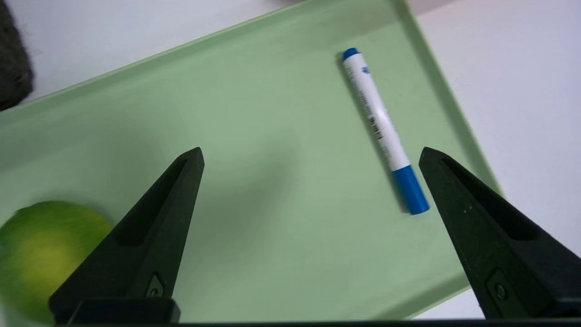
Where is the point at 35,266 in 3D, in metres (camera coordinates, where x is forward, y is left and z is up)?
(0.166, 0.146, -0.058)

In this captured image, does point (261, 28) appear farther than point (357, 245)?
Yes

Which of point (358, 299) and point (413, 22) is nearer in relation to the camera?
point (358, 299)

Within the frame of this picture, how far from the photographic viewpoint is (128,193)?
9.21 inches

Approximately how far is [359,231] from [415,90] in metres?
0.13

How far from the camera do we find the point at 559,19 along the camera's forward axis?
0.27 metres

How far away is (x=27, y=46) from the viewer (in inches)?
10.10

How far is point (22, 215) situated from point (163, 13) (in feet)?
0.64

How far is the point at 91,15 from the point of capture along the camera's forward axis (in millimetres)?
262

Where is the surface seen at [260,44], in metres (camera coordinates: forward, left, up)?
(0.256, 0.026, 0.106)

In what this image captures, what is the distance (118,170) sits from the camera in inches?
9.29

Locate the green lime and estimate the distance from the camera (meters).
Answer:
(41, 255), 0.168 meters

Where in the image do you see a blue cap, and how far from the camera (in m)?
[411, 190], 0.229 m

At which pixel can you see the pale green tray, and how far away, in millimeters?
[273,113], 248 millimeters

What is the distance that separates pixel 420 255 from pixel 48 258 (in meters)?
0.26

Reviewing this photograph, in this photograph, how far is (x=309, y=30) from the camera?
0.851ft

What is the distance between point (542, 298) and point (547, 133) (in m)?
0.27

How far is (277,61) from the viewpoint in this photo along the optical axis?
0.25 m

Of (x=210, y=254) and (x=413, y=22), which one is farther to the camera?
(x=413, y=22)

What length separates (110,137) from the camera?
0.785 ft
